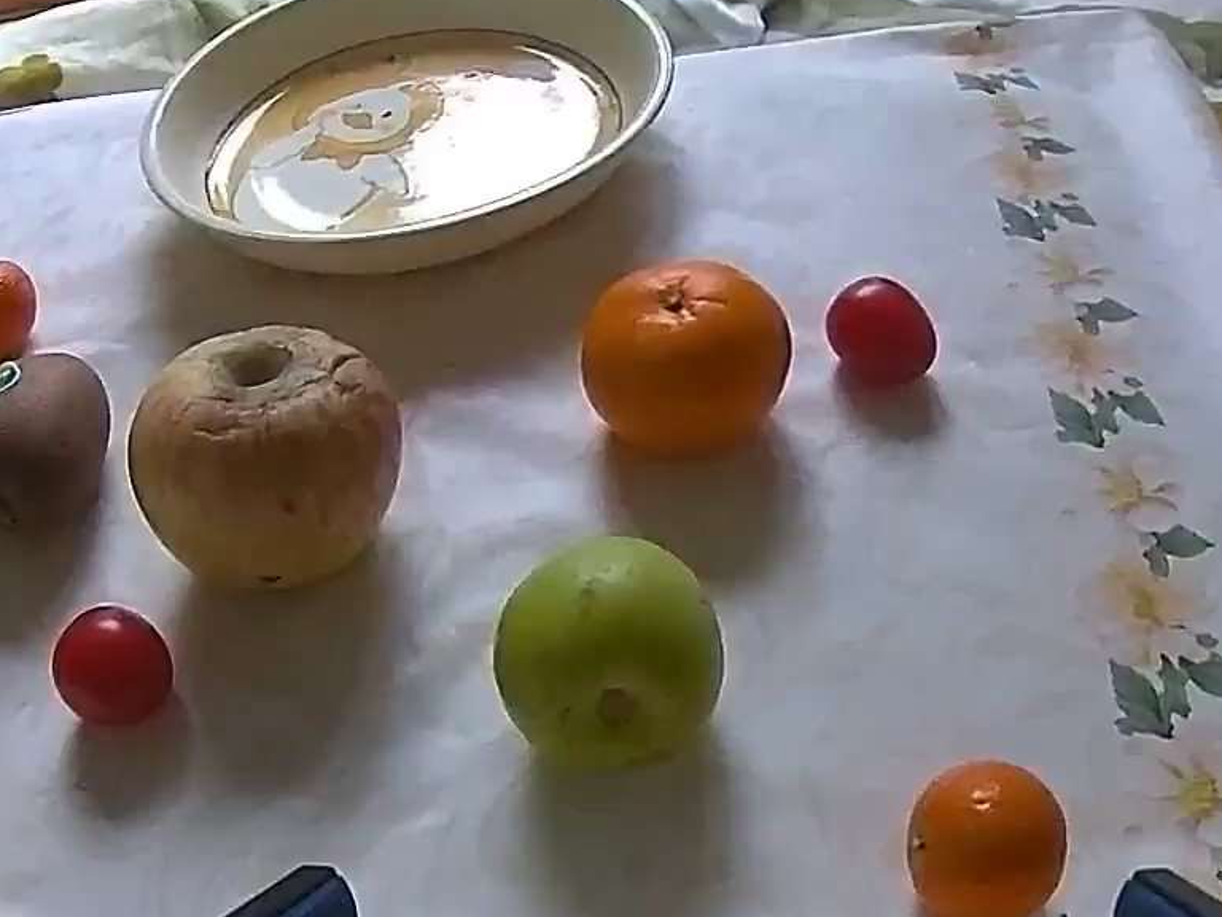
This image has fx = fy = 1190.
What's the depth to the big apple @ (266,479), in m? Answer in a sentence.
Along the camera's viewing axis, the big apple @ (266,479) is 0.263 metres out.

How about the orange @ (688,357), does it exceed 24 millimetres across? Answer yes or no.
yes

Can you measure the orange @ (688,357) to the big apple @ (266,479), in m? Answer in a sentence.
Taking depth into account, the orange @ (688,357) and the big apple @ (266,479) are 0.113 metres apart.

